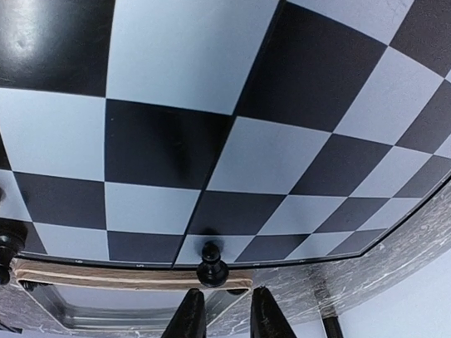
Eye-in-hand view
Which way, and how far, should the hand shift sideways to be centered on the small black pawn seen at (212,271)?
left 0.008 m
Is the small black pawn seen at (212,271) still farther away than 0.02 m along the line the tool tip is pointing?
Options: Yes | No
Yes
